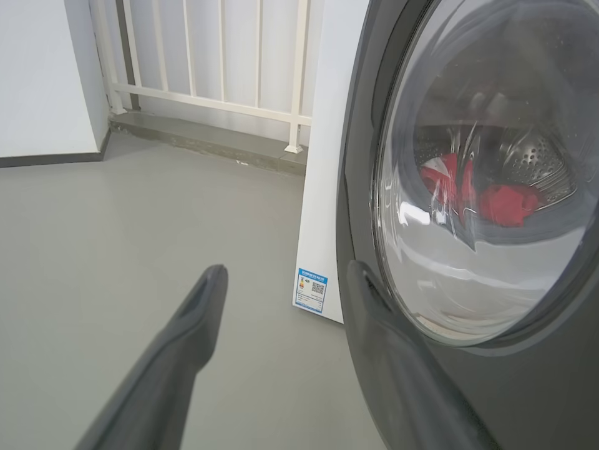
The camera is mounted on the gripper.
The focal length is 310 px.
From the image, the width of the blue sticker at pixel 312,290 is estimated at 6.2 cm.
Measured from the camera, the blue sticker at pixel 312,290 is 61.2 cm away.
